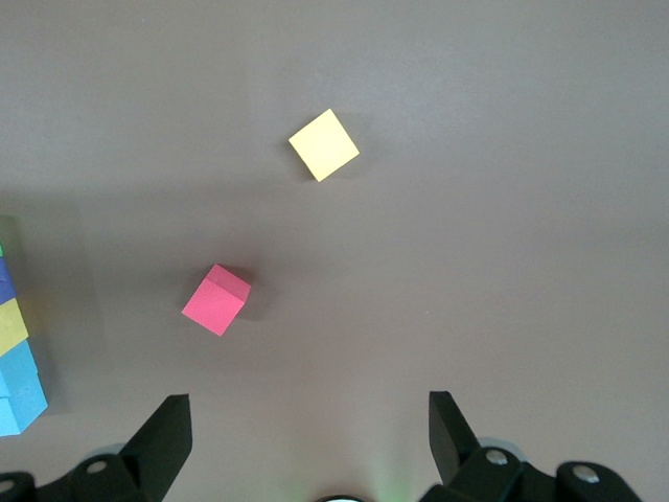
Input: Checking: how far is the point at x=613, y=75 from my camera right now?
[A] 31.9 cm
[B] 53.0 cm
Output: [B] 53.0 cm
Input: Checking: how far is the point at x=608, y=292 from my camera right now?
[A] 93.2 cm
[B] 213.4 cm
[C] 141.0 cm
[D] 61.6 cm
Output: [D] 61.6 cm
Input: Checking: how far is the point at x=301, y=76 from my camera right now?
[A] 245.8 cm
[B] 112.0 cm
[C] 23.3 cm
[D] 51.0 cm
Output: [D] 51.0 cm
Input: Checking: how far is the point at x=202, y=163 from my camera right now?
[A] 78.1 cm
[B] 53.2 cm
[C] 36.3 cm
Output: [B] 53.2 cm
Input: Checking: how far is the point at x=121, y=92 from my camera right now?
[A] 50.3 cm
[B] 72.4 cm
Output: [A] 50.3 cm
Input: Checking: how far is the point at x=20, y=176 from my camera right now?
[A] 25.6 cm
[B] 52.3 cm
[C] 12.5 cm
Output: [B] 52.3 cm
Input: How far into the scene is the point at x=648, y=206, counting from the camera?
[A] 37.7 cm
[B] 58.2 cm
Output: [B] 58.2 cm
Input: Measure the straight-line distance from the point at x=20, y=176 to the point at x=301, y=76.
[A] 21.3 cm
[B] 38.9 cm
Output: [B] 38.9 cm
